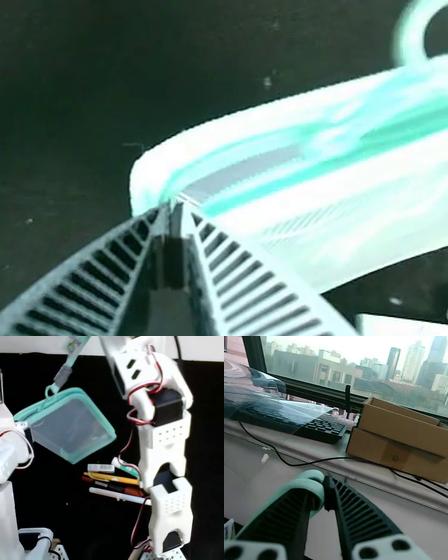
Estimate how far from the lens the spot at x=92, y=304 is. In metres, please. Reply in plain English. The camera is separated from the spot at x=92, y=304 by 0.098 m.
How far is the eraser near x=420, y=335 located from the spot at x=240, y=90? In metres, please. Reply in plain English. Between the eraser near x=420, y=335 and the spot at x=240, y=90, the distance is 0.147 m.
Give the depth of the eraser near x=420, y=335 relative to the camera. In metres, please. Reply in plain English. The eraser near x=420, y=335 is at a depth of 0.269 m.
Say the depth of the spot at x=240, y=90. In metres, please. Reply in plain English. By my estimate, the spot at x=240, y=90 is 0.270 m from the camera.
